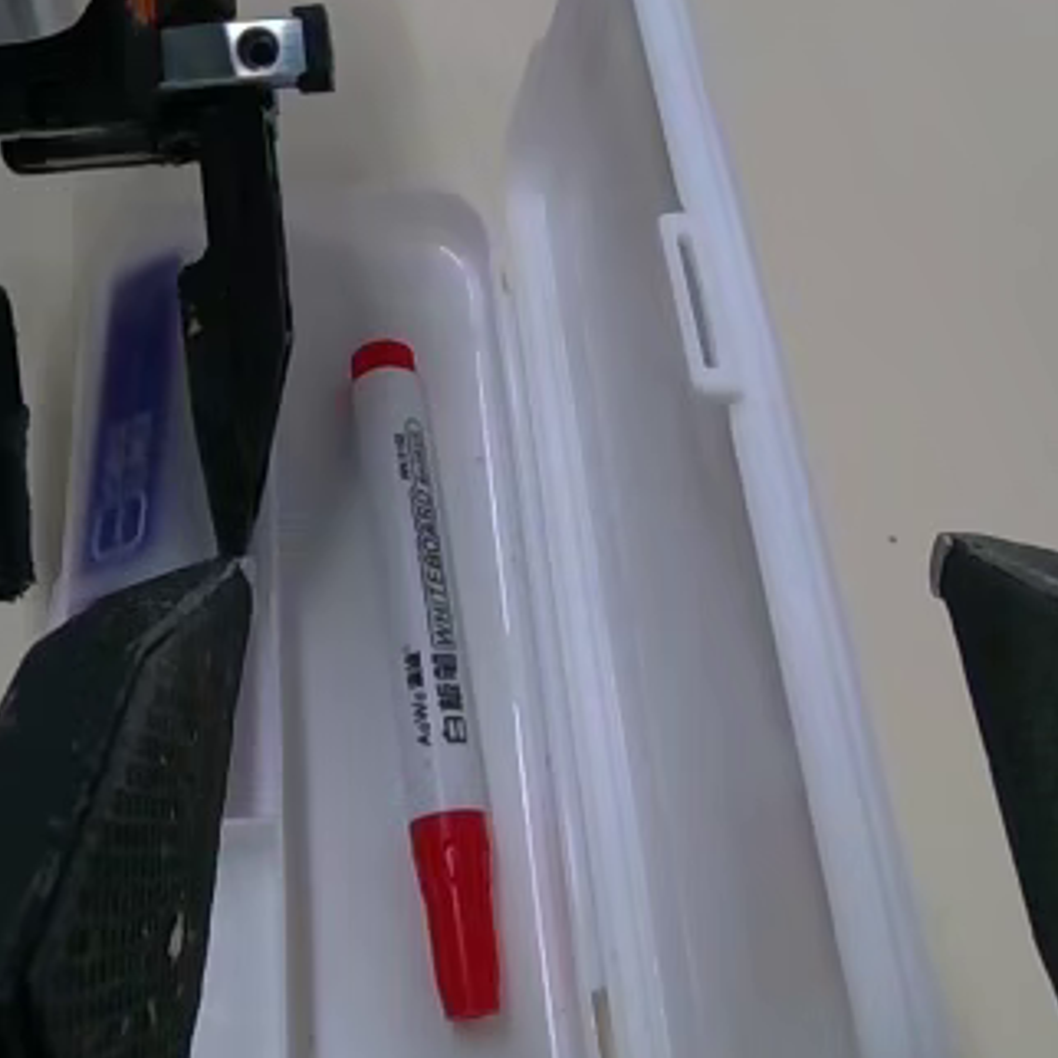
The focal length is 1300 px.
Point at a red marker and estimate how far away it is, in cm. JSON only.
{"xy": [438, 721], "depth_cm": 22.6}
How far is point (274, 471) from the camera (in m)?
0.259
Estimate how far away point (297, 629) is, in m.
0.243
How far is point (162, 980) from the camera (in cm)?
7.6
